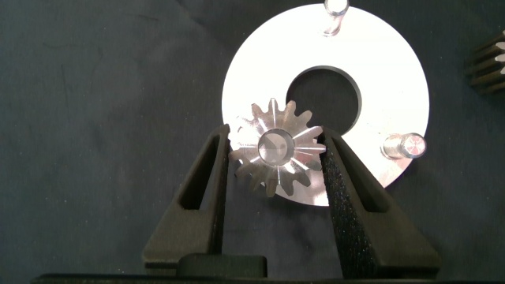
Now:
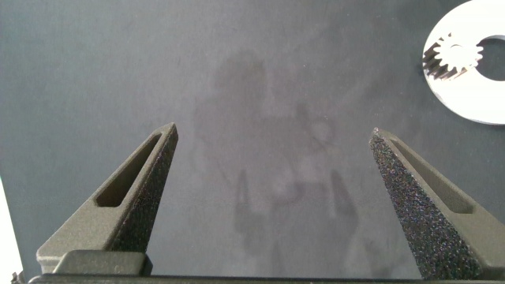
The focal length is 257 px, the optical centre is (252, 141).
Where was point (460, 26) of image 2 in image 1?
[263, 78]
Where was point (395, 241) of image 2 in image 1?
out of view
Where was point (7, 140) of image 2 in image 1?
out of view
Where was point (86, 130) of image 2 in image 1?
out of view
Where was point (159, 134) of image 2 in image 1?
on the gripper
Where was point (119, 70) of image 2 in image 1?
out of view
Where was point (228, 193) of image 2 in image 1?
out of view
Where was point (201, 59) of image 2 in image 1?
out of view
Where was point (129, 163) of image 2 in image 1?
on the gripper
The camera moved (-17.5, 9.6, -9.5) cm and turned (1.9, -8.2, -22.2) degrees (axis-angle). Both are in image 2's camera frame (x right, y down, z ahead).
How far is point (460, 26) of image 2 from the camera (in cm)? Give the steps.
Same point in image 1: (263, 78)
Lens distortion: small
With the camera's turn undone = (263, 78) rotated by (-1.9, 8.2, 22.2) degrees = (321, 101)
Disparity in x = 321 - 460 = -139 px
Pixels from centre = 321 - 252 = 69 px
Depth = (focal length * move right - pixels from centre * move ahead) / disparity = (257 * (-17.5) - 69 * (-9.5)) / (-139) = (-4497.5 - (-655.5)) / (-139) = -3842 / (-139) = 27.6 cm
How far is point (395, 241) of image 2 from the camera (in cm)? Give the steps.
Same point in image 1: out of view, so can't triangulate
Depth ≈ 26.3 cm
